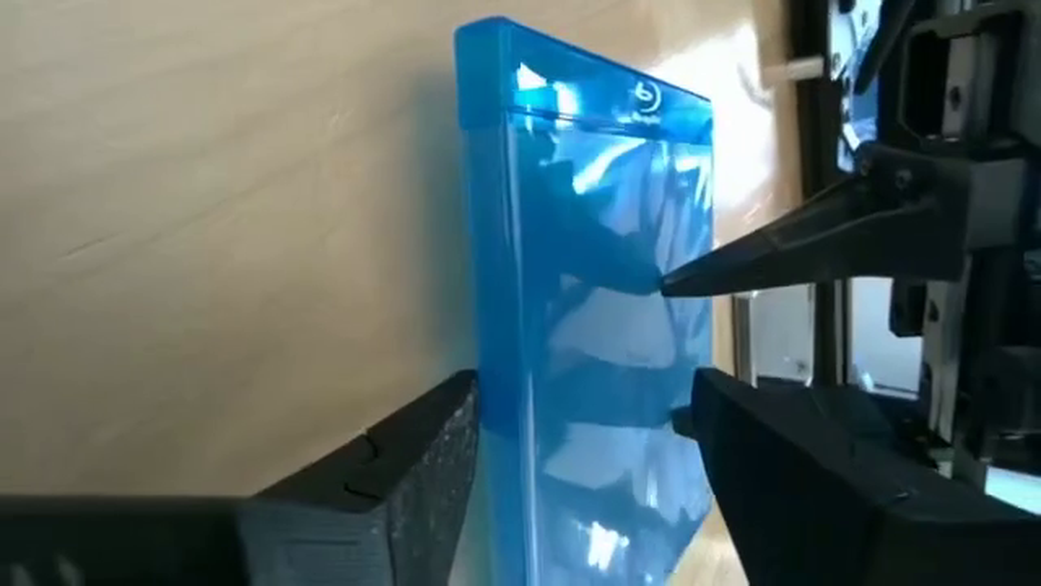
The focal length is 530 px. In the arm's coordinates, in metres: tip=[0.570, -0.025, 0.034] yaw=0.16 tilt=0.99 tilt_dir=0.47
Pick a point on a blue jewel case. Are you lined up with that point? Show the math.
Blue jewel case: at (578, 327)
Spot straight below the gripper: (547, 386)
Error right in the image ≈ 0.013 m
Error up in the image ≈ 0.011 m
Image right, in the arm's axes = (cos(yaw), sin(yaw)) = (cos(0.16), sin(0.16)) = (0.987, 0.159)
Image up, in the arm's axes = (-sin(yaw), cos(yaw)) = (-0.159, 0.987)
Move = error right × image right + error up × image up = 0.013 × (0.987, 0.159) + 0.011 × (-0.159, 0.987) = (0.011, 0.013) m
Target = tip + move = (0.570, -0.025) + (0.011, 0.013) = (0.581, -0.012) m
Distance to move = √(0.011² + 0.013²) = 0.017 m
Lined up (within 0.02 m)? 0.017 < 0.02, so yes
